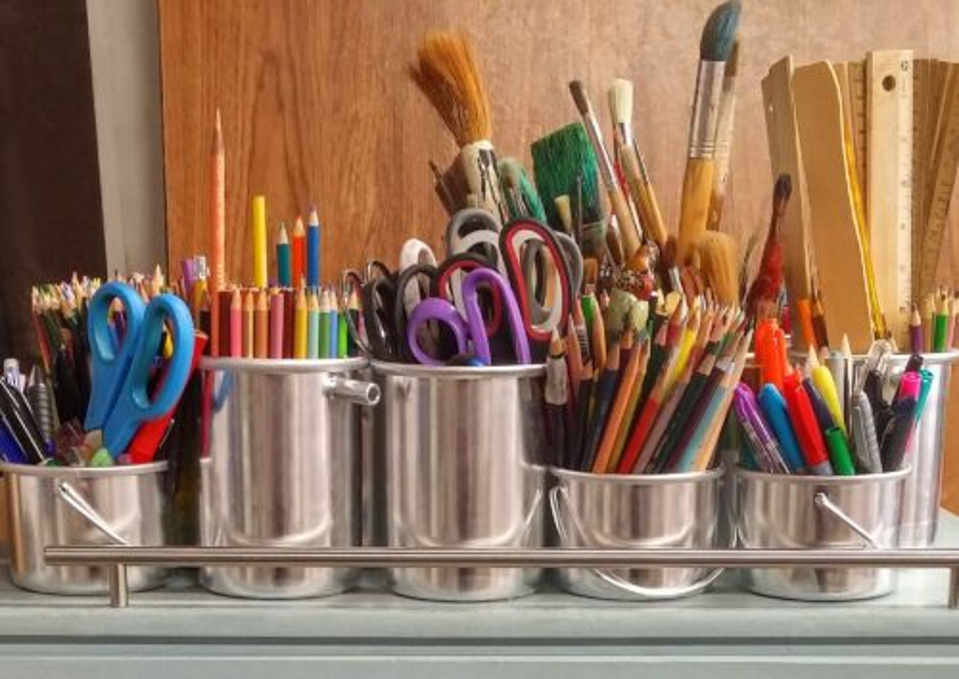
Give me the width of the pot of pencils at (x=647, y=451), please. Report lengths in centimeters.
9 cm

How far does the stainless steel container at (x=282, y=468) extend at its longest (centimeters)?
13 cm

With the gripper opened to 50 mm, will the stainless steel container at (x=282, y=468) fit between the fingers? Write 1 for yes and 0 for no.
0

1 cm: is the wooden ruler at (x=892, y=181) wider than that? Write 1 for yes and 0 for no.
1

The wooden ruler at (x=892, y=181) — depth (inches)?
41 in

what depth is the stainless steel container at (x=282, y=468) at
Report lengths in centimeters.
96 cm

